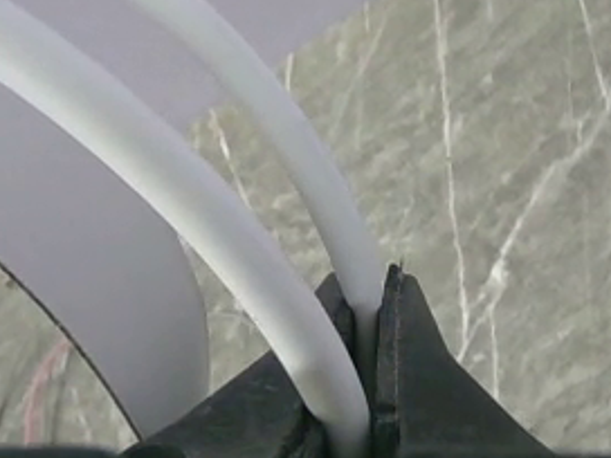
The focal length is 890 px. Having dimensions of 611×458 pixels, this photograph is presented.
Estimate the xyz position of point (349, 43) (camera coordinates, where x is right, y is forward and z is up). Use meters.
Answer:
(0.036, 0.714, 0.151)

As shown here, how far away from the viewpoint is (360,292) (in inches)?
4.99

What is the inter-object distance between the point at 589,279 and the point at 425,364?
45.4 centimetres

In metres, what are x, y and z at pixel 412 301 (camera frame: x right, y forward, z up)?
(0.016, 0.130, -0.011)

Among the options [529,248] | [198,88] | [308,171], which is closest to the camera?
[308,171]

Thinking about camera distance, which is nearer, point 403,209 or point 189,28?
point 189,28

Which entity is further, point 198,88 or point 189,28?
point 198,88

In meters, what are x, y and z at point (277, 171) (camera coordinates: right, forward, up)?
(-0.022, 0.723, 0.047)

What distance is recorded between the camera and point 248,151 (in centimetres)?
74.9

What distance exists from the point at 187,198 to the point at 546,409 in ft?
1.561

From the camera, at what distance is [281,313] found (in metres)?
0.093

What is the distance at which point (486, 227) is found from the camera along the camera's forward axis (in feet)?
1.916

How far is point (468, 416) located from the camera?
0.087 metres

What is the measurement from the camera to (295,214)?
27.38 inches

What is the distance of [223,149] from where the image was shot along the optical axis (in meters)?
0.770

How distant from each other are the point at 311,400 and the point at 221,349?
0.618 metres

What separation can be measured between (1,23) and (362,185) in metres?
0.589

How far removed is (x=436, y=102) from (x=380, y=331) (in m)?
0.542

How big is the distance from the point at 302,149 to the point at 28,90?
4.5 cm

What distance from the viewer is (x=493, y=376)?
0.551 m

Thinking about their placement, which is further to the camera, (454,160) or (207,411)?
(454,160)

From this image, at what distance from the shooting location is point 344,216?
0.402 ft

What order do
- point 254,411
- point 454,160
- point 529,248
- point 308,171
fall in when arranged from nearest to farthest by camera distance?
point 254,411, point 308,171, point 529,248, point 454,160
